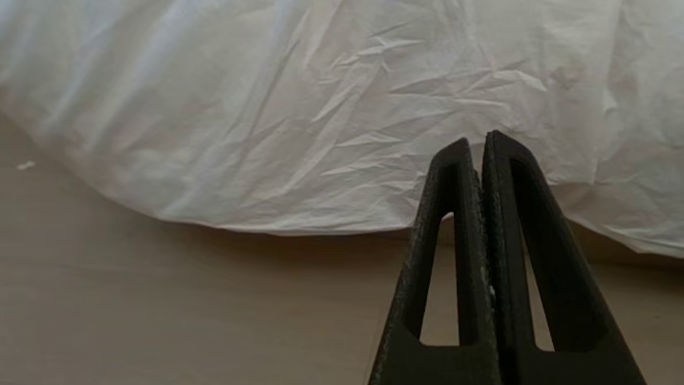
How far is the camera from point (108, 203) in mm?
1168

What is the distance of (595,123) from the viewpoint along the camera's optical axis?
589mm

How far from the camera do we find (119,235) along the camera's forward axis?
111.9 centimetres

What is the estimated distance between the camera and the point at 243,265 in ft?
3.42

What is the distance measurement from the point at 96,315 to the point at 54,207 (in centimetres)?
26.7

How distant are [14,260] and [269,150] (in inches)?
25.08

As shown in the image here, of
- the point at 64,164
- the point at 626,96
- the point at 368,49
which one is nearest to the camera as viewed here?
the point at 626,96

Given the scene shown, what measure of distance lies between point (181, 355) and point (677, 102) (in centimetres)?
74.5

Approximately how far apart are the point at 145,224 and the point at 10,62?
42.6 centimetres

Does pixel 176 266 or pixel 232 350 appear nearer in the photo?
pixel 232 350

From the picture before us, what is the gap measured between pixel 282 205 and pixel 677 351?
59.2 centimetres

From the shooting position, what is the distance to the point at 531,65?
1.842 ft

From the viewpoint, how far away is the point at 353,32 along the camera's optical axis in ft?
2.07

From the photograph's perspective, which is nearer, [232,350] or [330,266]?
[232,350]

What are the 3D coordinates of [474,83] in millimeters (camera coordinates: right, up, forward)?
(126, 104, 586)

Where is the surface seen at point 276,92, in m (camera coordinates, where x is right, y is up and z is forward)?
(-0.066, 0.105, 0.666)

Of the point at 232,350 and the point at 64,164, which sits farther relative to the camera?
the point at 232,350

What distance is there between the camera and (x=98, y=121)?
760mm

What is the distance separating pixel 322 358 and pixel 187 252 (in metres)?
0.31

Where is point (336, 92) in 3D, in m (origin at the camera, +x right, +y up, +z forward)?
(-0.004, 0.105, 0.661)

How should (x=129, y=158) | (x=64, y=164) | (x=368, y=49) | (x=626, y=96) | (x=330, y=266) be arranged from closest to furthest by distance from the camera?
1. (x=626, y=96)
2. (x=368, y=49)
3. (x=129, y=158)
4. (x=64, y=164)
5. (x=330, y=266)

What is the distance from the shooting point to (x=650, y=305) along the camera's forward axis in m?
0.89

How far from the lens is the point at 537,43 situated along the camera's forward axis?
551mm
